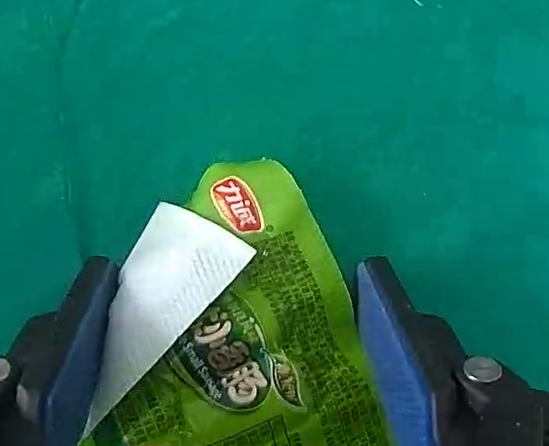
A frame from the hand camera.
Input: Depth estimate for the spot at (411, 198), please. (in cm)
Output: 13.8 cm.
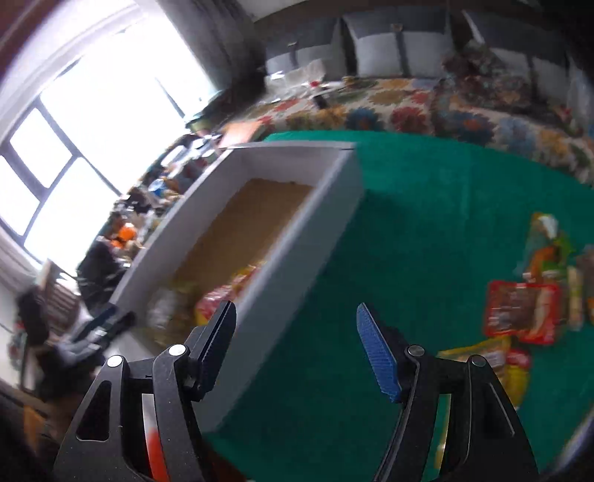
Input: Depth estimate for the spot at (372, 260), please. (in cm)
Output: 30.4 cm.
